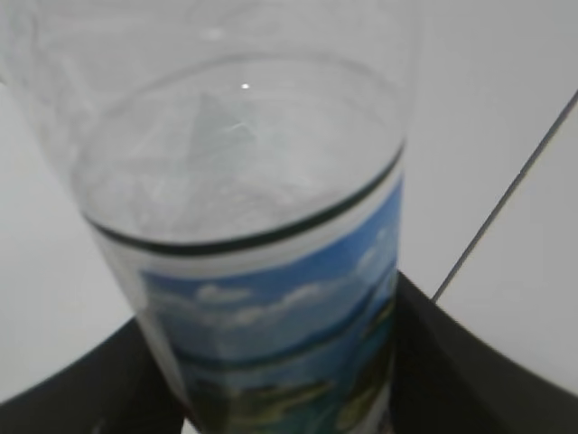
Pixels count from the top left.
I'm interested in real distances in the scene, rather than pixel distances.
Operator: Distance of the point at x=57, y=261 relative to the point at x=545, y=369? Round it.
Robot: around 0.33 m
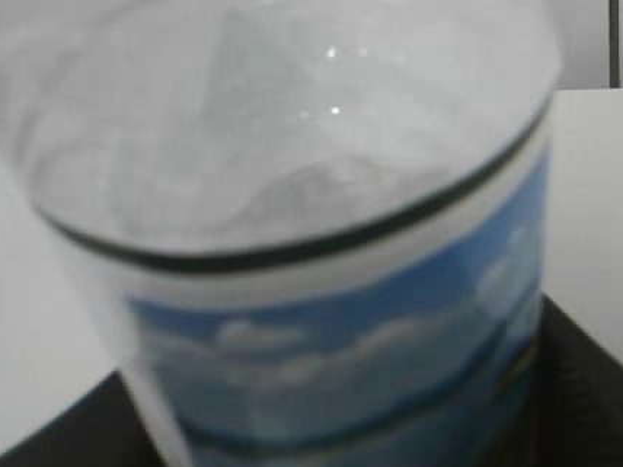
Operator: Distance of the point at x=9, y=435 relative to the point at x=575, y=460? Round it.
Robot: around 0.20 m
